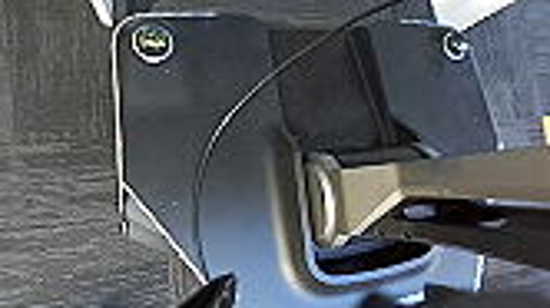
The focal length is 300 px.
### Give the depth of the spot at [501, 48] relative to the camera.
100.3 cm.

### Give the depth of the spot at [352, 226] relative to the camera.
31.2 cm.

### Give the depth of the spot at [511, 91] relative to the camera.
99.4 cm.

### Give the depth of the spot at [415, 114] relative to the camera.
52.4 cm.

### Give the depth of the spot at [458, 240] relative to the camera.
22.7 cm.

